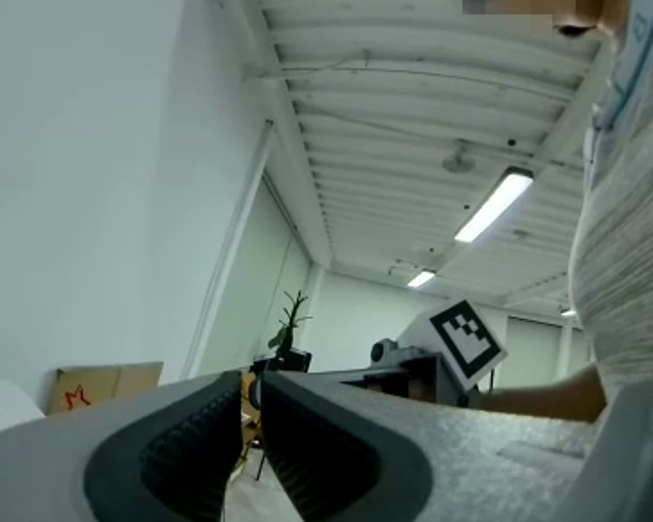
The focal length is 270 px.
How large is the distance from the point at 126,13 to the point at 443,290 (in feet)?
18.152

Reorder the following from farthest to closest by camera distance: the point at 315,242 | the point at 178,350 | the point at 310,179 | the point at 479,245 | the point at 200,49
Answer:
the point at 315,242
the point at 479,245
the point at 310,179
the point at 178,350
the point at 200,49

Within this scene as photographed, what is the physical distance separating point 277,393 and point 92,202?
0.902 metres

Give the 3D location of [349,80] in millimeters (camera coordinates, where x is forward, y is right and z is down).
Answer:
(1624, 209, -1185)

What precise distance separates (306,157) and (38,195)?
231.4 cm

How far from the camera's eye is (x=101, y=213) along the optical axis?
66.9 centimetres

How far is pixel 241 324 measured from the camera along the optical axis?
8.626 feet

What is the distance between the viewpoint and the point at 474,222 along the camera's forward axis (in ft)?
7.795

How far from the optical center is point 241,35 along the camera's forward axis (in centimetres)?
113.6

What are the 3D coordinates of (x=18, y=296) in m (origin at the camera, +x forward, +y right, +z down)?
(0.427, -0.796, 0.115)

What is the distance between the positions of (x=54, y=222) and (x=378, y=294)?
16.884 ft

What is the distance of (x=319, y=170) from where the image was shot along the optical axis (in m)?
2.723

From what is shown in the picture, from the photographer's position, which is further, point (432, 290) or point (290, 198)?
point (432, 290)

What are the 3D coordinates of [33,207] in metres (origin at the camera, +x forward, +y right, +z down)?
(0.433, -0.745, -0.131)

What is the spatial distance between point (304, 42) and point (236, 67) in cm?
47.5

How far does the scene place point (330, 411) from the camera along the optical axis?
0.079 meters

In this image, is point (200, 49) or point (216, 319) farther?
point (216, 319)

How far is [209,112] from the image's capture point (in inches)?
44.25

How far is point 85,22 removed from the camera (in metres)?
0.403

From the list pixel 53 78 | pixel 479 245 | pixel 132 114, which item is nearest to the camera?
pixel 53 78

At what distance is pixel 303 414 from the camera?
0.278 ft

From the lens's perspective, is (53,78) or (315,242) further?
(315,242)

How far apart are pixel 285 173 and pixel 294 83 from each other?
90.2 centimetres
